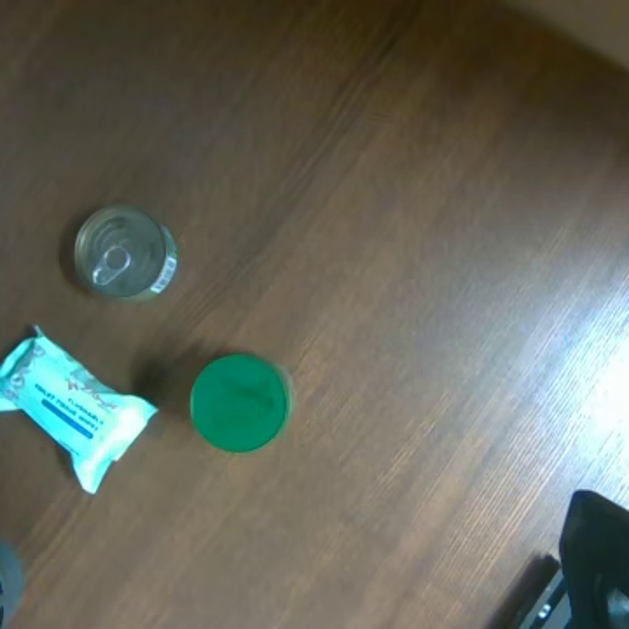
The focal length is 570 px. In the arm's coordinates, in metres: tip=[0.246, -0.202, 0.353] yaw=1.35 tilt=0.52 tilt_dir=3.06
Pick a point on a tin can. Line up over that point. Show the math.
Tin can: pixel (126, 250)
Where the gripper would land: (318, 395)
Error right in the image: about -0.150 m
Error up in the image: about 0.114 m
Image right, in the arm's axes = (cos(yaw), sin(yaw)) = (cos(1.35), sin(1.35)) = (0.219, 0.976)
Image up, in the arm's axes = (-sin(yaw), cos(yaw)) = (-0.976, 0.219)
Move = error right * image right + error up * image up = -0.150 * (0.219, 0.976) + 0.114 * (-0.976, 0.219) = (-0.144, -0.121) m
New position = tip + move = (0.246, -0.202) + (-0.144, -0.121) = (0.102, -0.323) m
Length of the move = sqrt((-0.144)^2 + (-0.121)^2) = 0.188 m
Lined up already (within 0.02 m)? 0.188 >= 0.02, so no
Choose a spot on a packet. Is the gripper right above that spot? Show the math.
Packet: pixel (95, 418)
Where the gripper would land: (318, 395)
Error right in the image: about -0.170 m
Error up in the image: about -0.017 m
Image right, in the arm's axes = (cos(yaw), sin(yaw)) = (cos(1.35), sin(1.35)) = (0.219, 0.976)
Image up, in the arm's axes = (-sin(yaw), cos(yaw)) = (-0.976, 0.219)
Move = error right * image right + error up * image up = -0.170 * (0.219, 0.976) + (-0.017) * (-0.976, 0.219) = (-0.021, -0.170) m
New position = tip + move = (0.246, -0.202) + (-0.021, -0.170) = (0.225, -0.372) m
Length of the move = sqrt((-0.021)^2 + (-0.170)^2) = 0.171 m
Lined up (within 0.02 m)? 0.171 >= 0.02, so no
